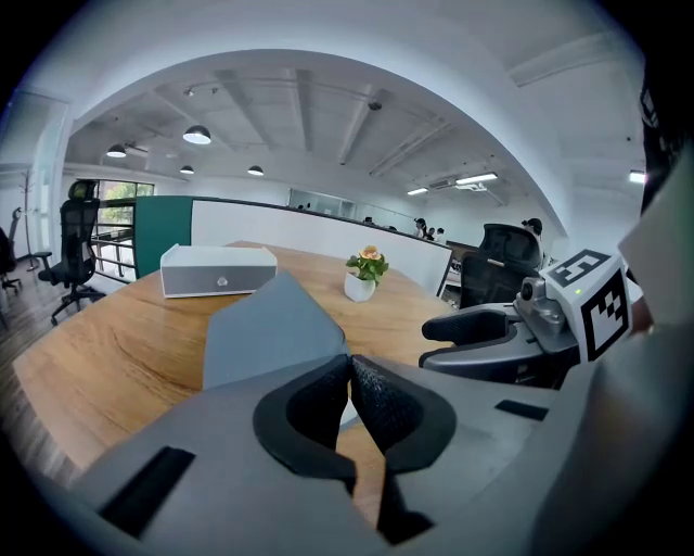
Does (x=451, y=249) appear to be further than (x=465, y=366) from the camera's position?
Yes

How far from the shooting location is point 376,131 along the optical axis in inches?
123.50

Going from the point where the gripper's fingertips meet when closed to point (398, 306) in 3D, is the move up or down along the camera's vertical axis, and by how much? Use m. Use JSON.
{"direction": "down", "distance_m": 0.036}

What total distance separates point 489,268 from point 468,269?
15.7cm

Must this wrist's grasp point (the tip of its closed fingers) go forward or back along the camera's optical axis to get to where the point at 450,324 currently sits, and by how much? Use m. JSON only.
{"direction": "forward", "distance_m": 0.067}

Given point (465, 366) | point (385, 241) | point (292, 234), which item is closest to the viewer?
point (465, 366)

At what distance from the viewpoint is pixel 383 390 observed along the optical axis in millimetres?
72

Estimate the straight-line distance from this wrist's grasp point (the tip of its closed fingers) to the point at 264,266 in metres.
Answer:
0.316

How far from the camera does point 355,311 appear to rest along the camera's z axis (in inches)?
15.59

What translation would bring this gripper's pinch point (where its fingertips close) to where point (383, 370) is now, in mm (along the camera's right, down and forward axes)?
(11, -3, -29)

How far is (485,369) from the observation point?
0.295 feet

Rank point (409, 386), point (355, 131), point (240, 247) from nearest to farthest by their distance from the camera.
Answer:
point (409, 386) < point (240, 247) < point (355, 131)

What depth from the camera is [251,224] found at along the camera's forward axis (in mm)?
841

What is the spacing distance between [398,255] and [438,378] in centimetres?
106.8

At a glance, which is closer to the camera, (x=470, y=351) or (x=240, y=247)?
(x=470, y=351)

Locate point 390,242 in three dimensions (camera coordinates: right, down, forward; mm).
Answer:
(281, -228, 1031)

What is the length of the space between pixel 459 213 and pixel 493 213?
1081 millimetres

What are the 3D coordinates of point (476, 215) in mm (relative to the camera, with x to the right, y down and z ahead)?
(3823, -1847, 3959)

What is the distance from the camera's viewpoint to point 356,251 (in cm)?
101.1

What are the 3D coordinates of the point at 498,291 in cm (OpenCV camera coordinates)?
(75.1, 6.9, 64.7)

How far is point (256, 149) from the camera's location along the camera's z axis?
4002 millimetres

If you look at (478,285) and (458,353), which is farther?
(478,285)

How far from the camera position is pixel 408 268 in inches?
44.04

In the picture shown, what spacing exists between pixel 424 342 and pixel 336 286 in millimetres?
308

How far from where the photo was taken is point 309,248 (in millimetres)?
952

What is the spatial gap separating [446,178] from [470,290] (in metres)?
4.711

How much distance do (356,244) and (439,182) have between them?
4.912 meters
